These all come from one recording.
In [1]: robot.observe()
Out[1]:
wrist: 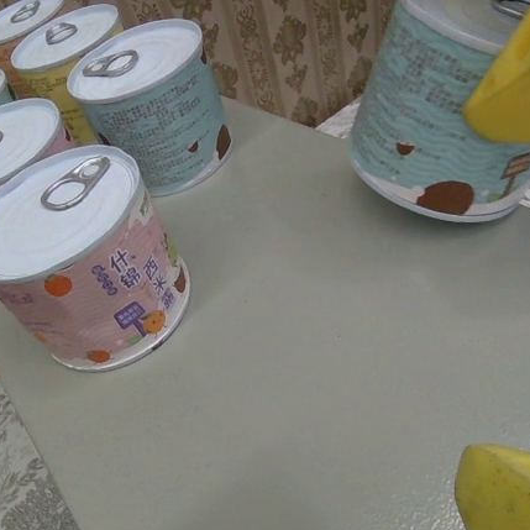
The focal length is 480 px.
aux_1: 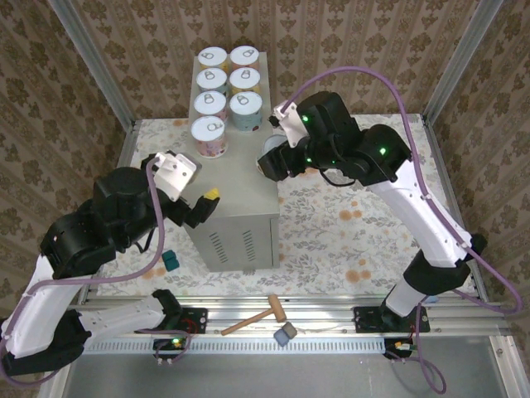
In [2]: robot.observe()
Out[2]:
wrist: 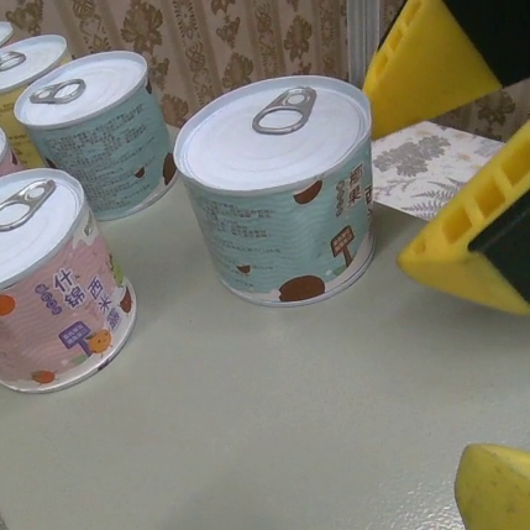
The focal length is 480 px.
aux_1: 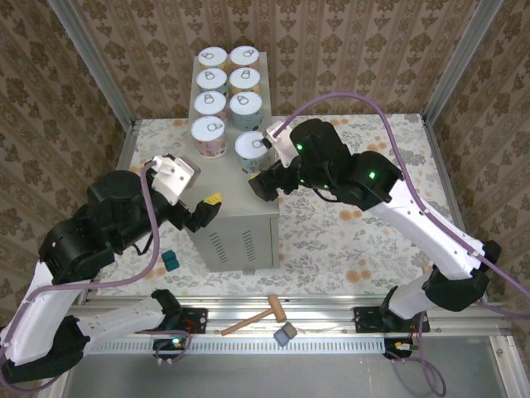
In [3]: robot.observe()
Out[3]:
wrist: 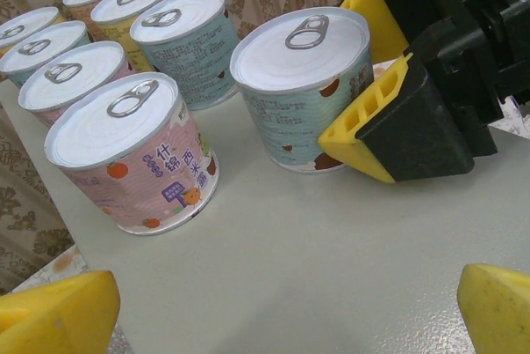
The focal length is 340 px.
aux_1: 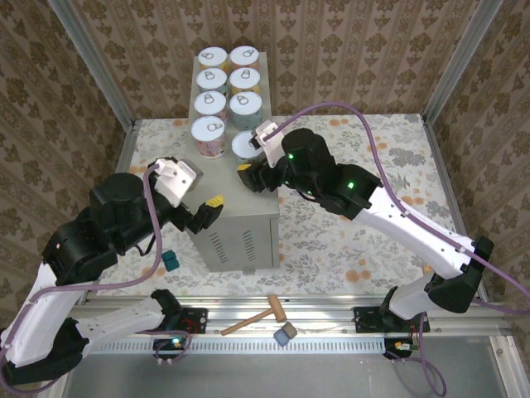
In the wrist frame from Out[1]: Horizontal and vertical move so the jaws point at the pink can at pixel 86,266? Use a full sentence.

Aligning the claw with the pink can at pixel 86,266 in the gripper's frame takes 4.4 cm to the left and 0.9 cm up.

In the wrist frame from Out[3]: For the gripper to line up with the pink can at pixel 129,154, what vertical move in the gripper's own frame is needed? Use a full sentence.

To line the gripper up with the pink can at pixel 129,154 in its own frame, it must move 0.4 cm up.

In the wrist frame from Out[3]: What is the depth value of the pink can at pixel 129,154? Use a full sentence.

The camera sees the pink can at pixel 129,154 at a depth of 16.0 cm.

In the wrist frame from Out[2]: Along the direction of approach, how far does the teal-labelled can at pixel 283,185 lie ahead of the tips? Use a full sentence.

Ignoring sideways offset, the teal-labelled can at pixel 283,185 is ahead of the fingertips along the gripper's axis by 9.0 cm.

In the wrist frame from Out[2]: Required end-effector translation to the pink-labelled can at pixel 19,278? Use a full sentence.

To land the fingertips on the pink-labelled can at pixel 19,278, translate the gripper 6.6 cm to the left, 0.6 cm up and 8.0 cm forward.

